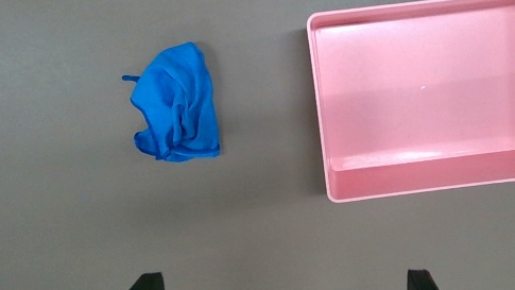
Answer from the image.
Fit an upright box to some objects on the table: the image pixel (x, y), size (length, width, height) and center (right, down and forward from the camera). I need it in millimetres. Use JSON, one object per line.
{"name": "blue cloth", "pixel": [173, 94], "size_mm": [163, 118, 45], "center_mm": [-121, -58, 605]}

